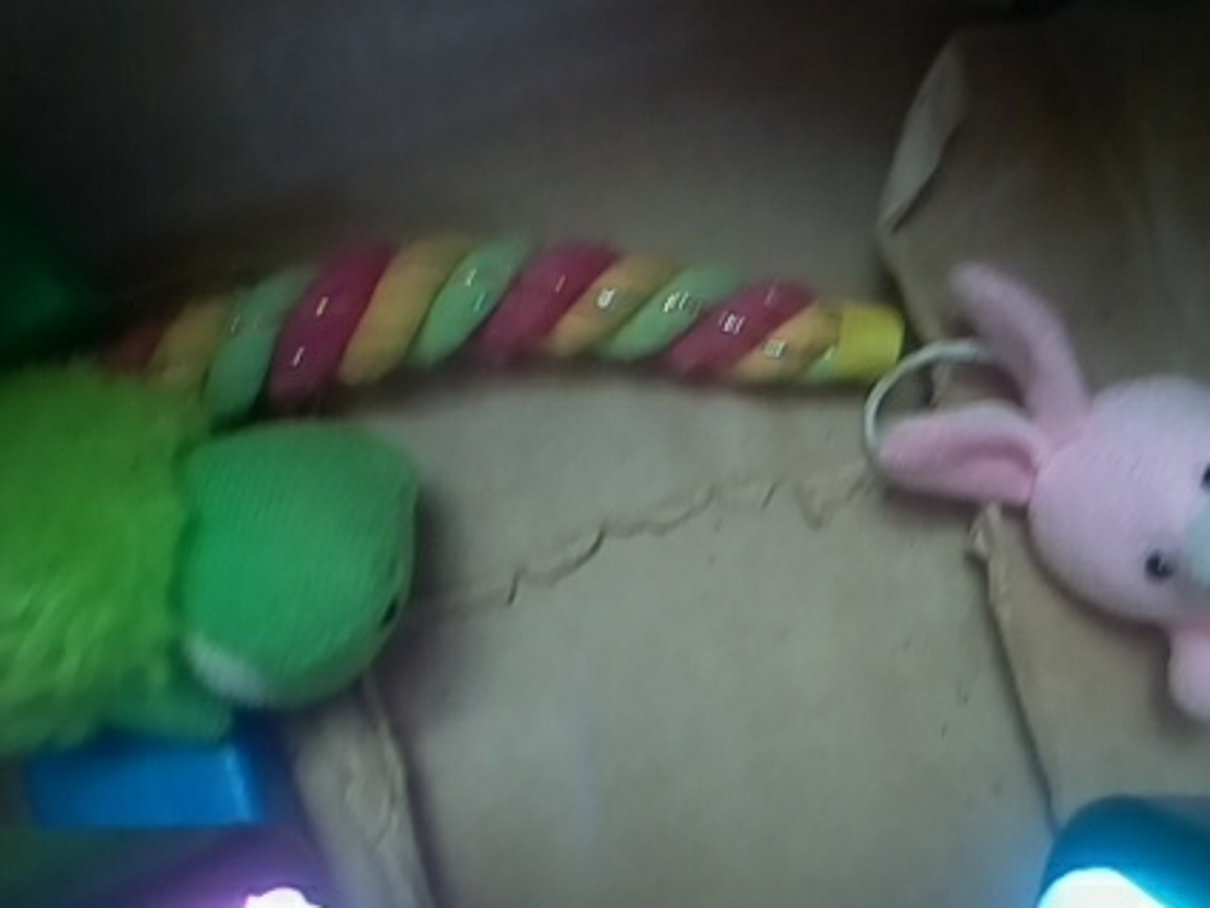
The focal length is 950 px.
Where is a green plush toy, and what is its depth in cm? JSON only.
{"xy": [81, 563], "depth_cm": 10.2}
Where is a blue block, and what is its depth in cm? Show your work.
Position in the image: (112, 783)
Endpoints: (29, 798), (284, 767)
Size in pixels = sqrt((284 - 29)^2 + (798 - 767)^2) = 257 px
Physical size: about 3.4 cm
Depth = focal length * physical size / size in pixels = 950 * 3.4 / 257 = 12.6 cm
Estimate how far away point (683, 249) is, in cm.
16.4
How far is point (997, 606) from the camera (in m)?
0.159
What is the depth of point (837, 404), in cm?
16.7
